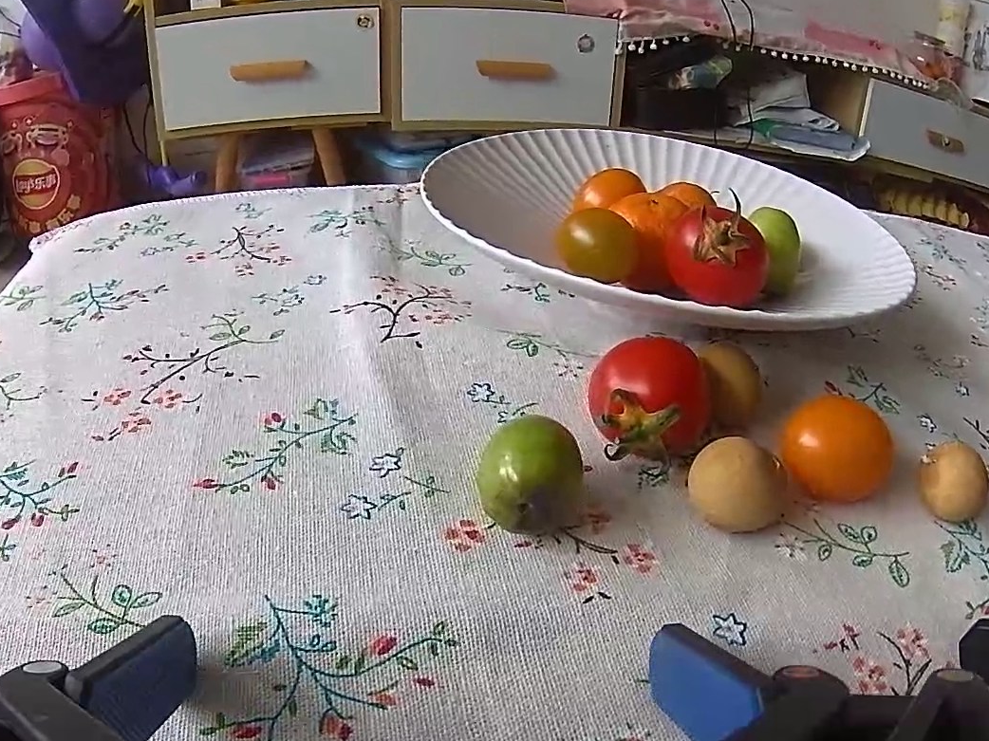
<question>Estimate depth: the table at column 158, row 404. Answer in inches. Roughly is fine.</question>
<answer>Roughly 9 in from the viewpoint.</answer>
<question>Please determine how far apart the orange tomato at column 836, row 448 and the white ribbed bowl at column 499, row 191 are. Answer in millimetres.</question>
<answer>Close to 191 mm.</answer>
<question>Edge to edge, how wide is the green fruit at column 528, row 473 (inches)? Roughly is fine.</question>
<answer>Something like 1 in.</answer>
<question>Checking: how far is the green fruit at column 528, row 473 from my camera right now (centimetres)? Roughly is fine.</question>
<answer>Roughly 17 cm.</answer>
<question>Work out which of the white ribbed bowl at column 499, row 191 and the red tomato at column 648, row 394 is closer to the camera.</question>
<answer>The red tomato, I think.</answer>
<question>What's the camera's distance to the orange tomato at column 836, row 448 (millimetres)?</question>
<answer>178 mm, roughly.</answer>
